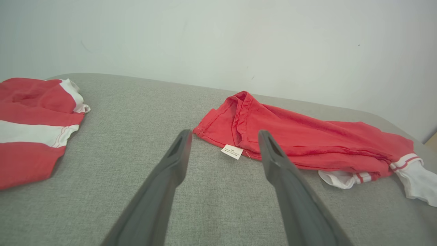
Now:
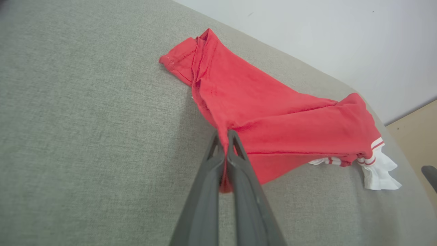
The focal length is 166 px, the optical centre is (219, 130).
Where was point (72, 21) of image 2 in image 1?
[130, 118]
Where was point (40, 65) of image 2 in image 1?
[114, 152]
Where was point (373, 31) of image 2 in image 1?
[368, 59]
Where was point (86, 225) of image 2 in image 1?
out of view
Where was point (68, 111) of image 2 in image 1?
[136, 181]
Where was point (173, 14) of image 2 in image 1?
[195, 96]
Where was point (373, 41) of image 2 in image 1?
[373, 66]
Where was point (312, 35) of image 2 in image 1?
[312, 77]
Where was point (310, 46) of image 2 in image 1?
[314, 87]
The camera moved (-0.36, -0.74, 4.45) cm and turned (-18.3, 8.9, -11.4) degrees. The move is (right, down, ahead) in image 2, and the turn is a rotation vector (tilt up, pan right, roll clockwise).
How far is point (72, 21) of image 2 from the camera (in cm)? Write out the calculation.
Same point in image 1: (130, 118)
Lens distortion: too large to triangulate
Depth ≈ 17.5 cm
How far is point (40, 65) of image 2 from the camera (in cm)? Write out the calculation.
Same point in image 1: (114, 152)
Lens distortion: too large to triangulate
Depth ≈ 13.7 cm
